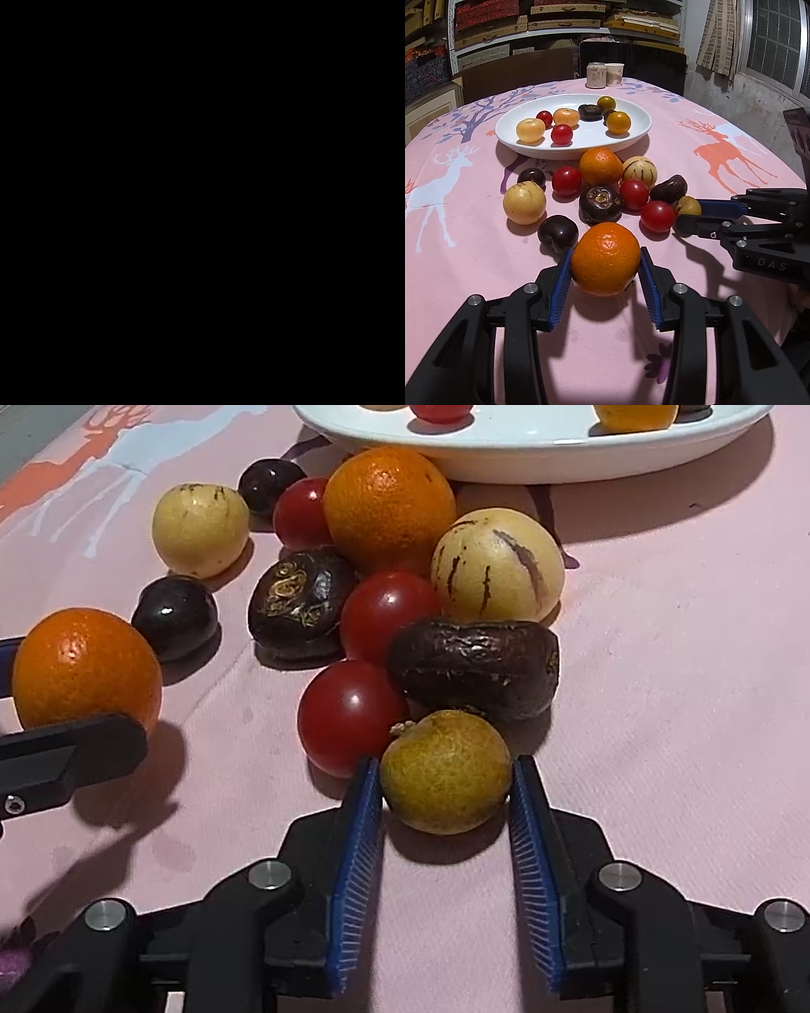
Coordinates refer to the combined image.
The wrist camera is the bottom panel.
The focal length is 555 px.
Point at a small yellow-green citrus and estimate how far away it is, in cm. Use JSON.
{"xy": [444, 771], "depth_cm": 11.3}
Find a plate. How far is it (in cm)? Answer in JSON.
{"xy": [740, 415], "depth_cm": 17.7}
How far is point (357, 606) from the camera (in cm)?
15.5
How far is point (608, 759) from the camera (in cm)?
13.5
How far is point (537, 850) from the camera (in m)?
0.091
